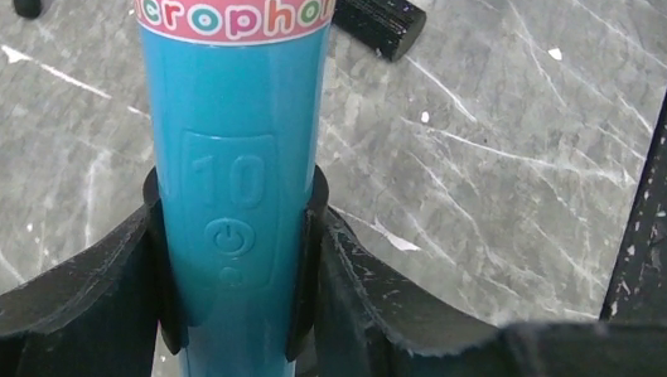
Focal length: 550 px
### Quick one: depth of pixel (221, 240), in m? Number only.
0.109

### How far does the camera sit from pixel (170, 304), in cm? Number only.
12.7

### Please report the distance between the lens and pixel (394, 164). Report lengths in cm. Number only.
35.5

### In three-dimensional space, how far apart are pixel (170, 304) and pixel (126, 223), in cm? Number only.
2.2

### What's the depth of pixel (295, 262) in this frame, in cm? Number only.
12.4

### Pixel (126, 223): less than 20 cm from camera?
yes

